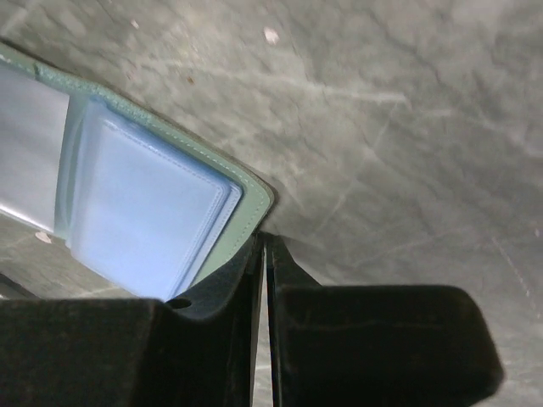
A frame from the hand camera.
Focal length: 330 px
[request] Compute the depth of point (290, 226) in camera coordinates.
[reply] Looks like 14.5 centimetres.
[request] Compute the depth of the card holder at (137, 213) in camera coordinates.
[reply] Looks like 15.4 centimetres.
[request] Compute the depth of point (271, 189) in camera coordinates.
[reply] Looks like 13.7 centimetres.
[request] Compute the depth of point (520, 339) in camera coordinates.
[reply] Looks like 14.8 centimetres.
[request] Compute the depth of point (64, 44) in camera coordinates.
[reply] Looks like 12.3 centimetres.
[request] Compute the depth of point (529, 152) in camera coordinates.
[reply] Looks like 10.4 centimetres.
